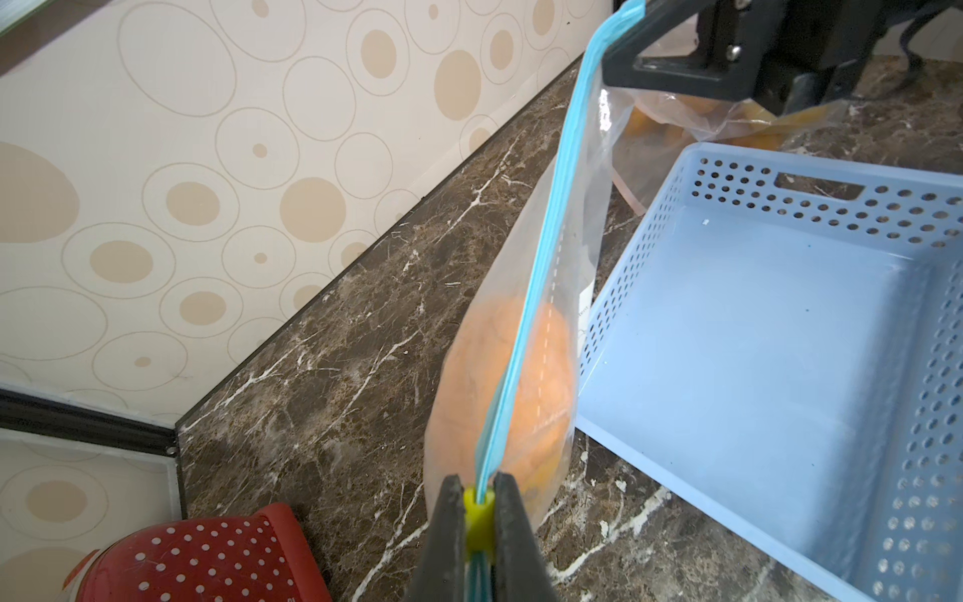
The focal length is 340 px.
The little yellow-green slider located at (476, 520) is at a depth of 8.0 cm.
